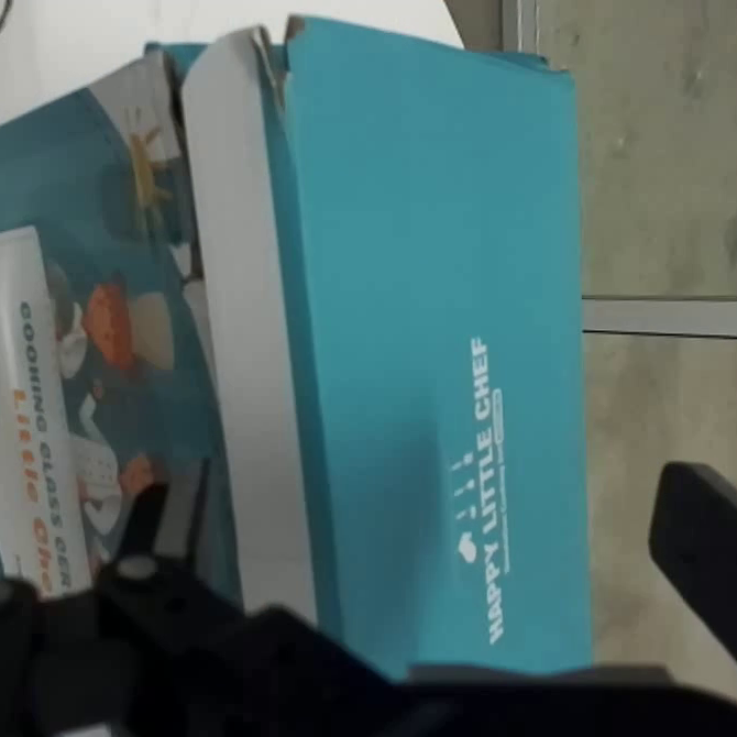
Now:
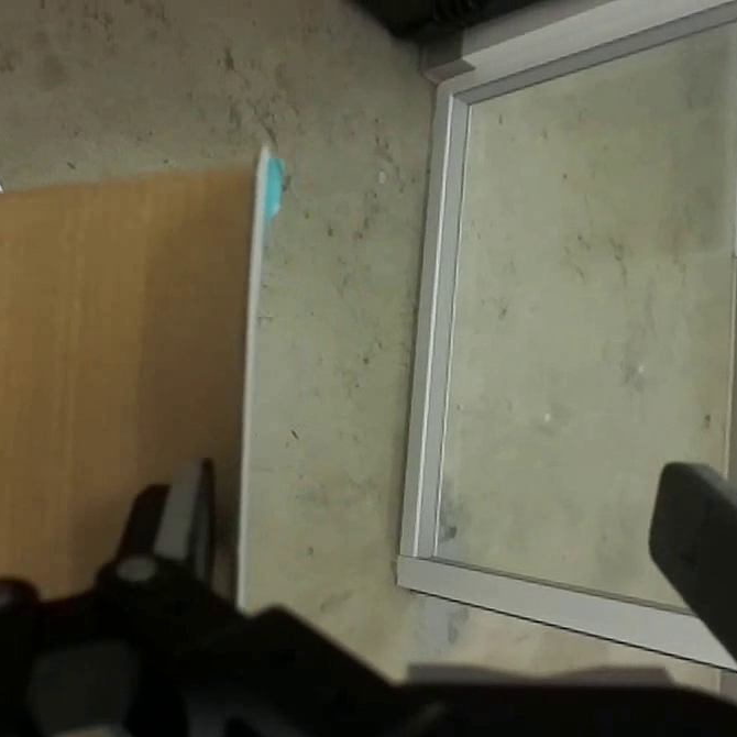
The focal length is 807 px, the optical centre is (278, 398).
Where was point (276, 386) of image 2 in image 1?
hidden
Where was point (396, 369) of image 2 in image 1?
hidden
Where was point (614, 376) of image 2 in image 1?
[676, 88]
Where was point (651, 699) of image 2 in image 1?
on the gripper
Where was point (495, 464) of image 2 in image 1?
[578, 198]
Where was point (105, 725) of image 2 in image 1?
on the gripper
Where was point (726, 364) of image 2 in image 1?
out of view
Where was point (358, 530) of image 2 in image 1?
hidden
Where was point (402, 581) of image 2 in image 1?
hidden
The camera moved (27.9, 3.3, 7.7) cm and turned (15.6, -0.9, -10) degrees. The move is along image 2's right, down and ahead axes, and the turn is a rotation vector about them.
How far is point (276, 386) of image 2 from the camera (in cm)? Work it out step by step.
Same point in image 1: hidden, so can't triangulate
Depth by eye ≈ 148.7 cm
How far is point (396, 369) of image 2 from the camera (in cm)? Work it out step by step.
Same point in image 1: hidden, so can't triangulate
Depth by eye ≈ 170.2 cm
